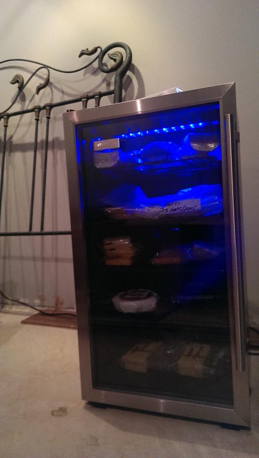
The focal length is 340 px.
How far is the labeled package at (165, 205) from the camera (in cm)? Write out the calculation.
Opposite edges: (108, 202), (222, 201)
Real size ≈ 32.5 cm
Apparent size = √((222 − 108)² + (202 − 201)²) = 114 px
Distance = focal length × real size ÷ apparent size = 340 × 32.5 ÷ 114 = 96.9 cm
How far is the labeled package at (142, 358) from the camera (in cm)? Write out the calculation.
Opposite edges: (122, 366), (162, 342)
Real size ≈ 13.4 cm
Apparent size = √((162 − 122)² + (366 − 342)²) = 47 px
Distance = focal length × real size ÷ apparent size = 340 × 13.4 ÷ 47 = 96.9 cm
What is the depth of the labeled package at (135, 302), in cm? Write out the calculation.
Opposite edges: (112, 303), (158, 299)
Real size ≈ 13.8 cm
Apparent size = √((158 − 112)² + (303 − 299)²) = 46 px
Distance = focal length × real size ÷ apparent size = 340 × 13.8 ÷ 46 = 102.0 cm
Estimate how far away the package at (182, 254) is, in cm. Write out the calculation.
Opposite edges: (151, 259), (221, 250)
Real size ≈ 19.7 cm
Apparent size = √((221 − 151)² + (259 − 250)²) = 71 px
Distance = focal length × real size ÷ apparent size = 340 × 19.7 ÷ 71 = 94.3 cm
